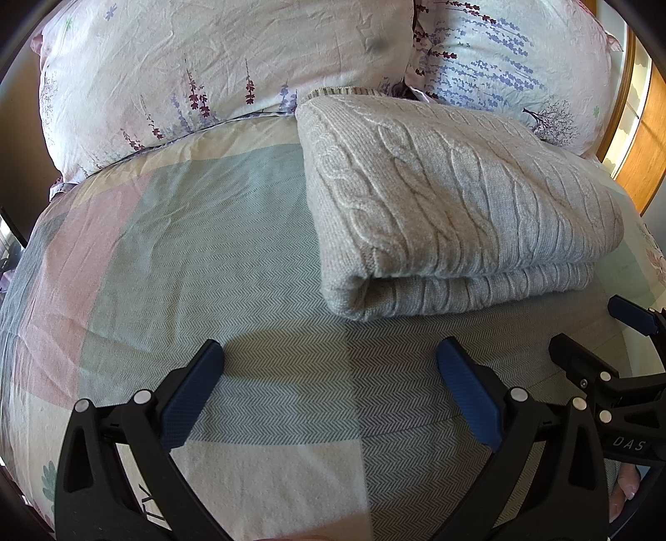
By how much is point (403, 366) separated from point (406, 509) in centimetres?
7.1

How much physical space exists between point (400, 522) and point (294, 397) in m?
0.079

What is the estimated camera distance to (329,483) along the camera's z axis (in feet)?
0.340

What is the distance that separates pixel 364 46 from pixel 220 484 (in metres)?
0.316

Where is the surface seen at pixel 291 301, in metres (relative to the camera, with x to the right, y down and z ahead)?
(-0.023, 0.011, 0.154)

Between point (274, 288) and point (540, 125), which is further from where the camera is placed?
point (540, 125)

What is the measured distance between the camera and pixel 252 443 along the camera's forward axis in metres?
0.114

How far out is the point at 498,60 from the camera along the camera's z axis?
21.1cm

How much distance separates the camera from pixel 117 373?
5.08 inches

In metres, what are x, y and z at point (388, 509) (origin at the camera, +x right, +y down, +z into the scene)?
(0.024, 0.101, 0.096)

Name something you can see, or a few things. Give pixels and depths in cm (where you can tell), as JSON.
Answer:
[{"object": "grey cable-knit sweater", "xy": [450, 200]}, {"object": "bedspread", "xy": [167, 250], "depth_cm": 17.7}]

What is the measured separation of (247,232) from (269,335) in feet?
0.241

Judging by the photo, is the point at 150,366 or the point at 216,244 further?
the point at 216,244

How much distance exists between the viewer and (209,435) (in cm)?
11.5

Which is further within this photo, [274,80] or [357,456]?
[274,80]

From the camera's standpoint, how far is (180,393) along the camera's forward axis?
7.5 centimetres

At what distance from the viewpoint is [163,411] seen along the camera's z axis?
65 mm

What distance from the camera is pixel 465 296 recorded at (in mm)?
129
